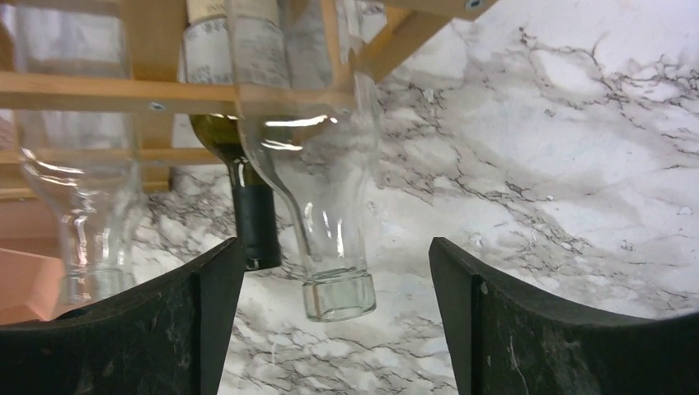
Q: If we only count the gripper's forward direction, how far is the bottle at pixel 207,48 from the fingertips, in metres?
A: 0.136 metres
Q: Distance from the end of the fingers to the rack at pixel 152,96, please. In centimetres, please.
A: 11.1 centimetres
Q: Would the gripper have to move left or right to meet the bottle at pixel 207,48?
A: left
